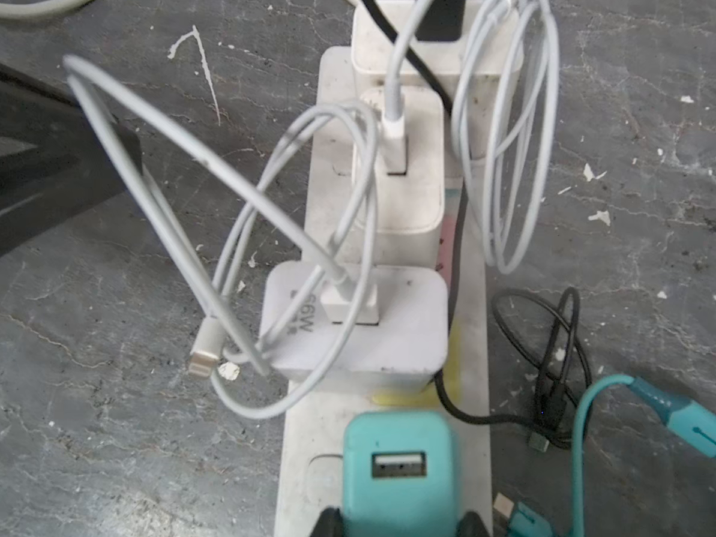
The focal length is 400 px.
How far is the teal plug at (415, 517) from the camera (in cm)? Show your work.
Real size: about 2.5 cm
Endpoints: (343, 517), (458, 518)
Size in pixels = sqrt((458 - 343)^2 + (518 - 517)^2) = 115 px
Depth = focal length * real size / size in pixels = 400 * 2.5 / 115 = 8.7 cm
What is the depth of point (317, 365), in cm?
10.3
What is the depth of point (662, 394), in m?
0.169
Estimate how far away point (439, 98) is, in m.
0.121
